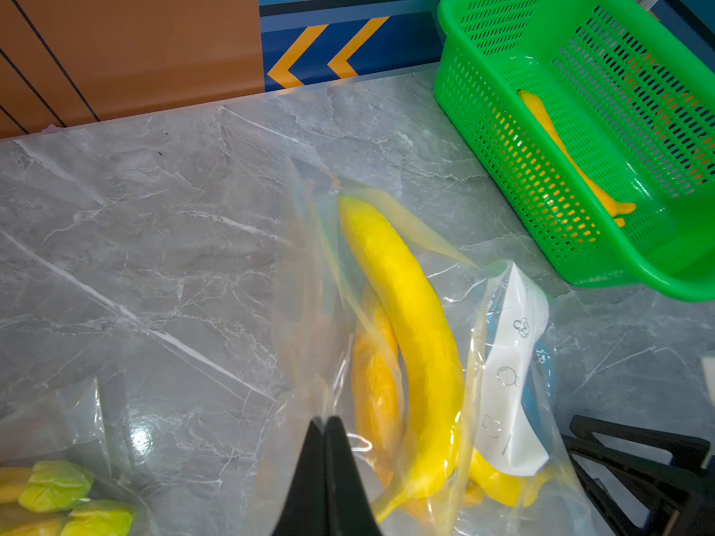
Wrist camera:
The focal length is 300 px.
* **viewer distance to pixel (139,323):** 249 millimeters
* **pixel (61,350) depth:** 229 millimeters
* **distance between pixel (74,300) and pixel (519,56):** 633 millimeters
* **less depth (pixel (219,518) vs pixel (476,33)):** Pixel (219,518)
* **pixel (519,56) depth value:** 473 millimeters
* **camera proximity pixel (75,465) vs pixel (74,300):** Pixel (75,465)
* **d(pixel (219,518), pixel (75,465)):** 111 millimeters
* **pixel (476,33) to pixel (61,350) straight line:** 561 millimeters
